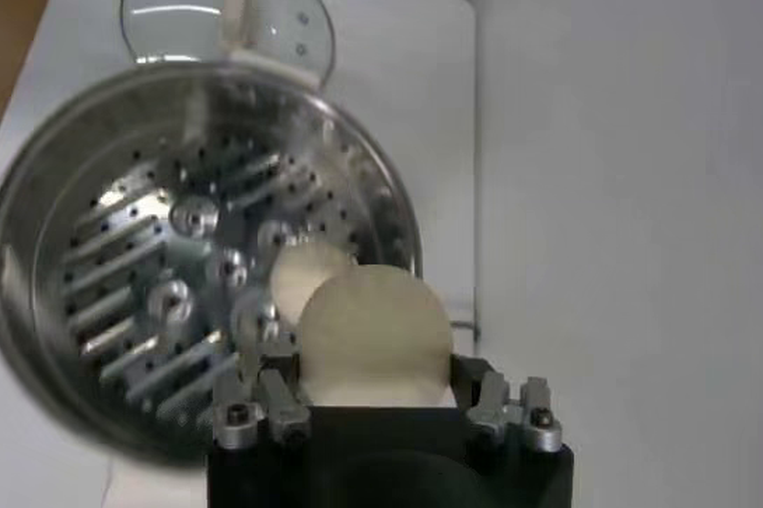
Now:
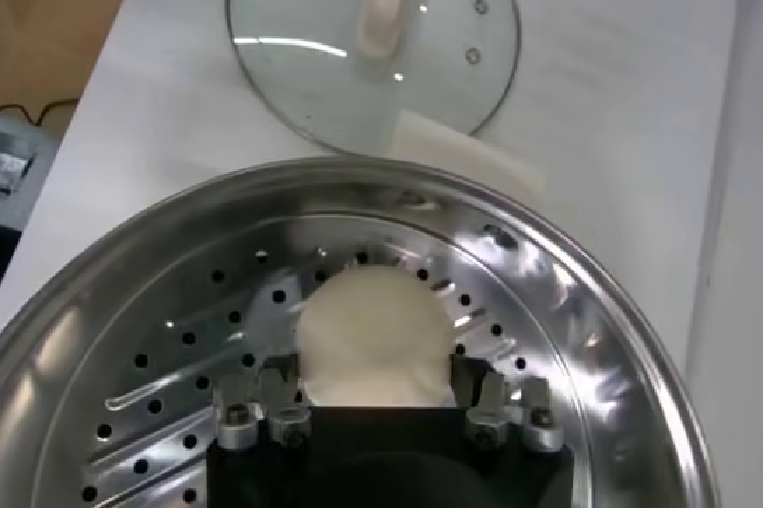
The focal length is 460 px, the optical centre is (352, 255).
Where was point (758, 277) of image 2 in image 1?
[514, 200]
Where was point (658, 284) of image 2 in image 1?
[460, 217]
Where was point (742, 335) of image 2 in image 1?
[510, 238]
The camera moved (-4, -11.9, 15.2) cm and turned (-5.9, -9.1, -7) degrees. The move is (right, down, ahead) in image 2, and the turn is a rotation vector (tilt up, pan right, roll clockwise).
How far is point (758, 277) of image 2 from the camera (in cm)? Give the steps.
Match in image 1: (514, 200)
Lens distortion: small
Without the rotation = (514, 200) rotated by (5.9, 9.1, 7) degrees = (614, 172)
Parallax in x = 614 - 758 = -144 px
Pixels from centre = 614 - 352 = 262 px
Depth = (focal length · move right - pixels from centre · move ahead) / parallax = (460 · (-4) - 262 · 15.2) / (-144) = (-1840 - 3982.4) / (-144) = -5822.4 / (-144) = 40.4 cm
